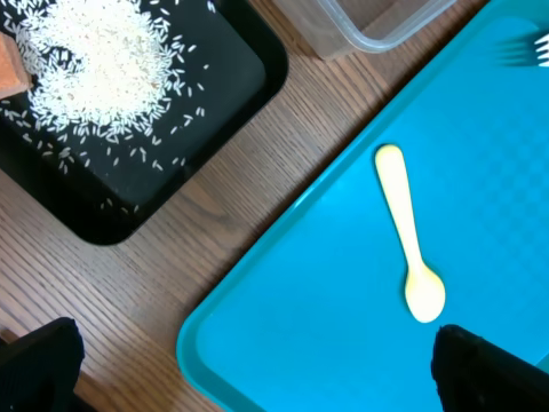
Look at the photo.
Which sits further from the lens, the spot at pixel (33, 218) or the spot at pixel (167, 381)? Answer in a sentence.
That would be the spot at pixel (167, 381).
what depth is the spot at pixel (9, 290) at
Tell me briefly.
Approximately 28.2 cm.
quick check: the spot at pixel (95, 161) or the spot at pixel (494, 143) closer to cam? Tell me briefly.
Should be the spot at pixel (95, 161).
